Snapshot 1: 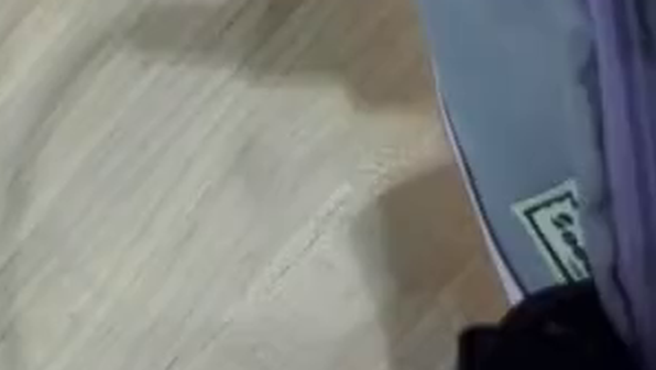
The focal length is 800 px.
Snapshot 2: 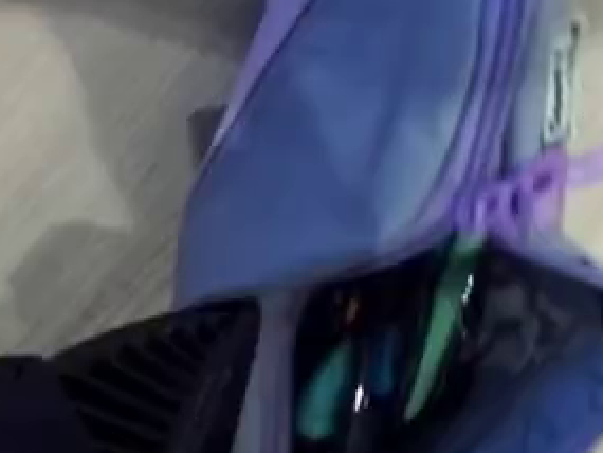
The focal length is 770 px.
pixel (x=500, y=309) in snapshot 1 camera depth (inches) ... 9.9
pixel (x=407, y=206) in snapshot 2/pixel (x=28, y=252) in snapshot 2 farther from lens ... pixel (x=28, y=252) in snapshot 2
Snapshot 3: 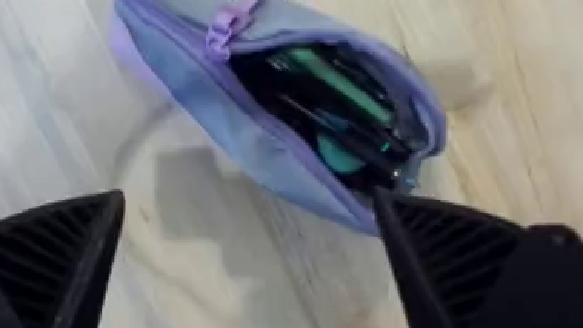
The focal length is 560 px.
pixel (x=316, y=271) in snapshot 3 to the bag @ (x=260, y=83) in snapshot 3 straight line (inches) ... 6.2
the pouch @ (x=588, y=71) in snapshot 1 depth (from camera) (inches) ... 6.6
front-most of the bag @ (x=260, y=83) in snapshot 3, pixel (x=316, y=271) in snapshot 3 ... bag @ (x=260, y=83) in snapshot 3
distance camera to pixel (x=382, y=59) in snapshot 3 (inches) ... 11.3
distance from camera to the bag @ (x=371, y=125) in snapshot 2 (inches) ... 7.4
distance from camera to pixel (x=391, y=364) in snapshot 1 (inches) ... 10.0
